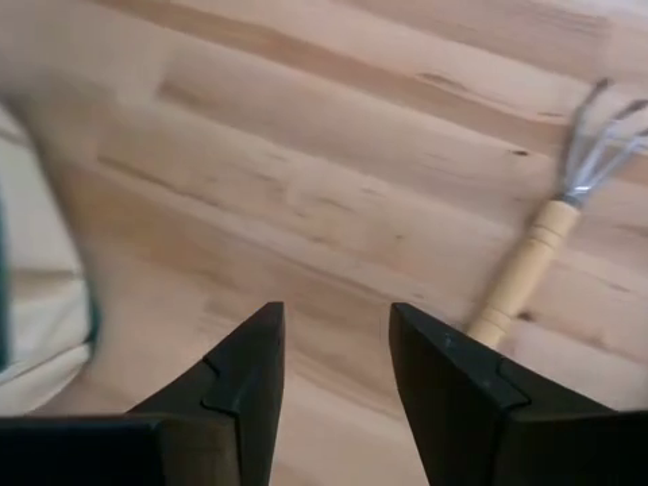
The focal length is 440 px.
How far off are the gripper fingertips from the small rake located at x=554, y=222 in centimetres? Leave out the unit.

18.8

